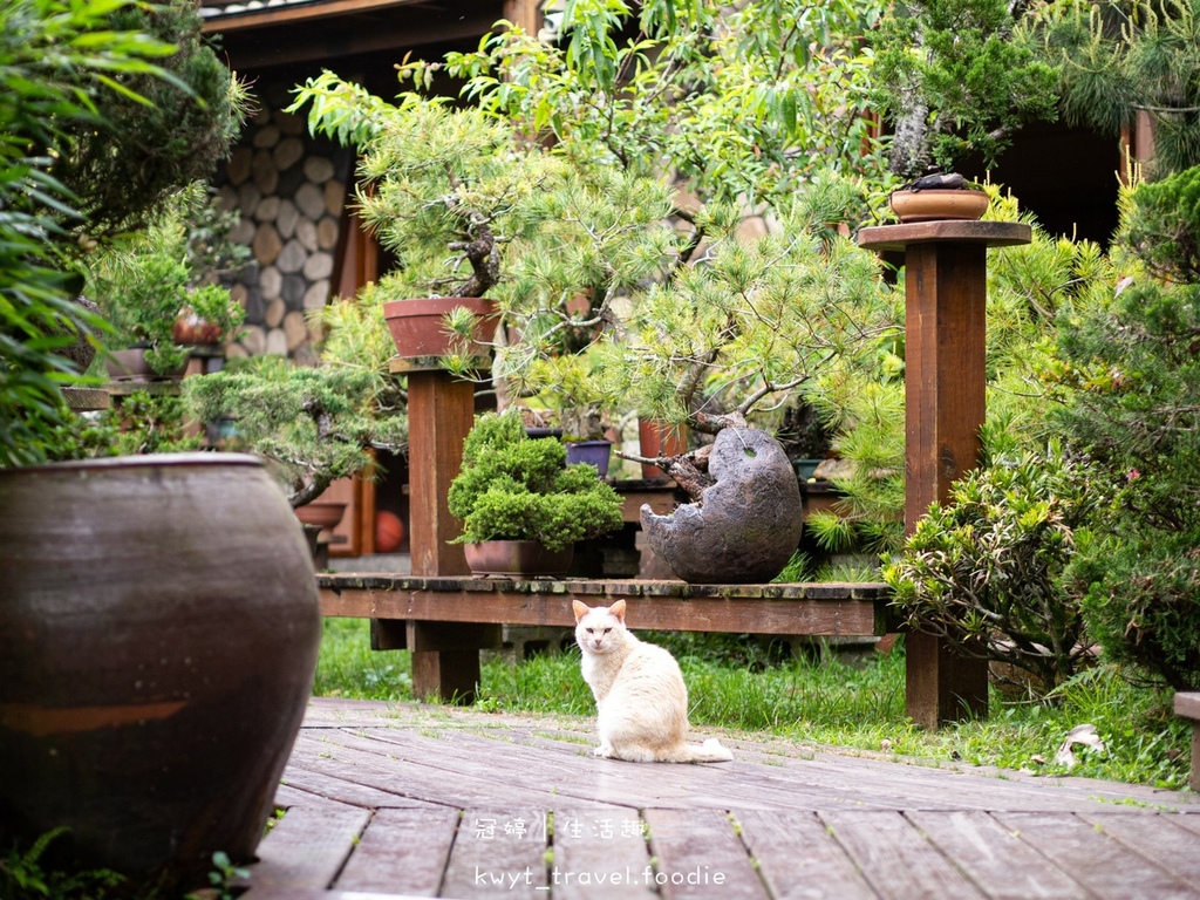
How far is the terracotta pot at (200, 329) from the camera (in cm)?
847.7
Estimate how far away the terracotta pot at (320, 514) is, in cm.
907.8
